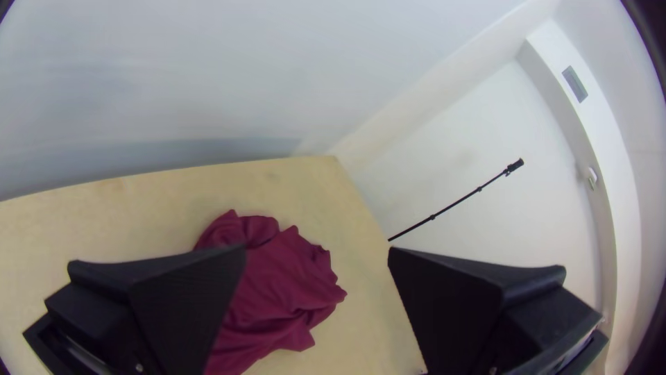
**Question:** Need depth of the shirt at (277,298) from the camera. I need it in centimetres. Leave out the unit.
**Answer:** 29.2

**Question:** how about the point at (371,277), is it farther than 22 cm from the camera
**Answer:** Yes

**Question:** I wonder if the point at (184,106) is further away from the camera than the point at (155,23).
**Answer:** Yes

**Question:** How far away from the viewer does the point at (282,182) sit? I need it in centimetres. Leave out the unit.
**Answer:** 49.2

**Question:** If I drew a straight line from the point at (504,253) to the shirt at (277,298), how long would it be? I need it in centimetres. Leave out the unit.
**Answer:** 187.4

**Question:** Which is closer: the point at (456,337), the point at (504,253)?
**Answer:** point at (456,337)

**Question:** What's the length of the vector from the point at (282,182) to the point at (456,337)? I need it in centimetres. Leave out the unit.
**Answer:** 45.7

